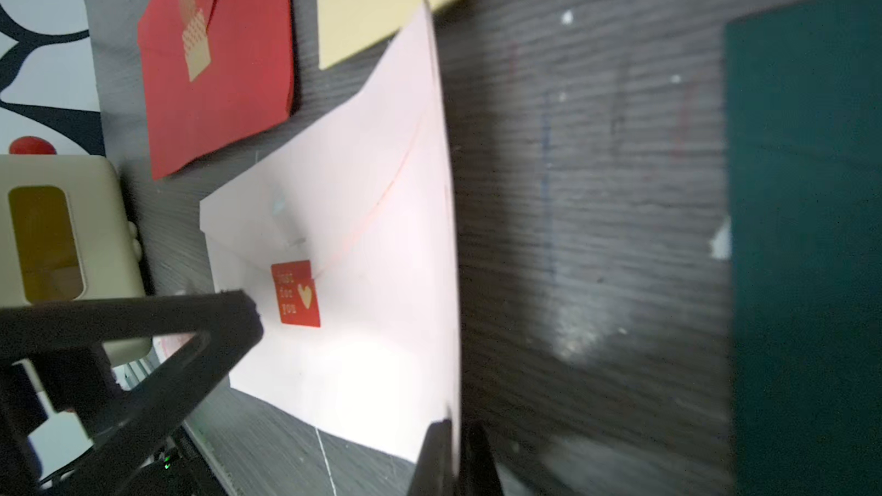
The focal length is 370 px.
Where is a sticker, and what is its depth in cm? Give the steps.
Position in the image: (294, 285)
Endpoints: (290, 262), (301, 325)
Size in the image = √((301 - 290)² + (325 - 262)²) = 64 px
Real size ≈ 2.5 cm
Depth = focal length · real size / size in the image = 370 · 2.5 / 64 = 14.5 cm
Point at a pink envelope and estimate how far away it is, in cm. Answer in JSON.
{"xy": [327, 230], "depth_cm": 13.0}
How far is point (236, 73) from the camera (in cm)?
16.6
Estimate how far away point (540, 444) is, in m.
0.087
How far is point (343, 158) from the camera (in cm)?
11.7
